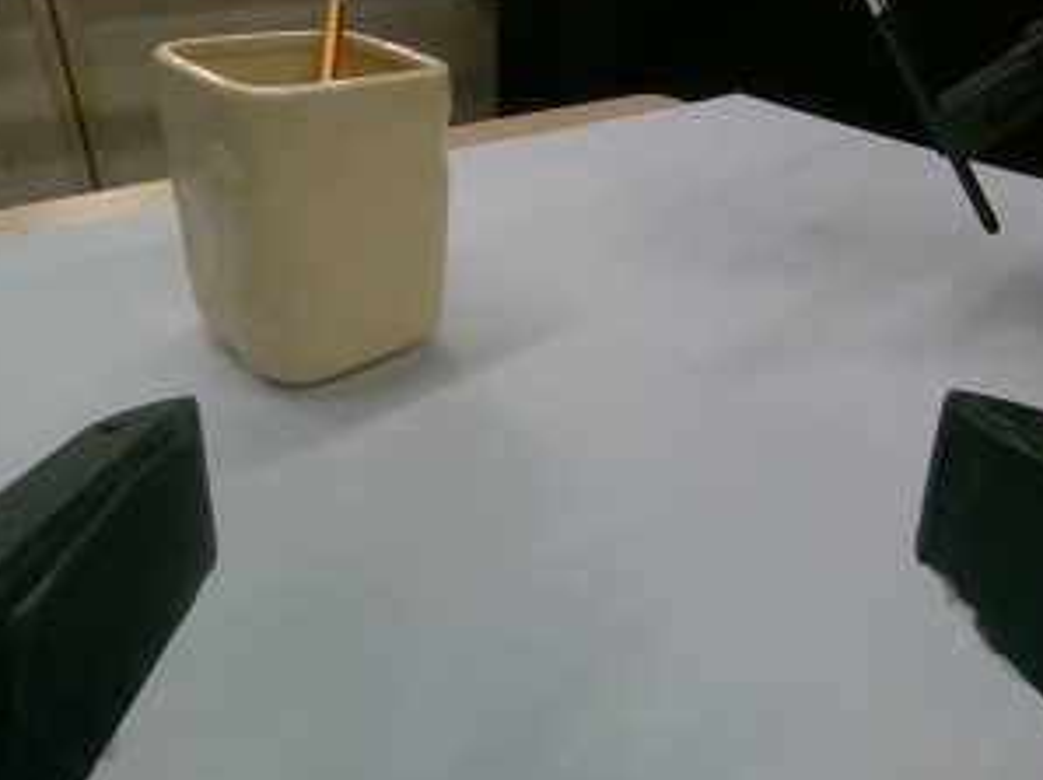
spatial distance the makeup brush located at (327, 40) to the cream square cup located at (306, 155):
3.4 inches
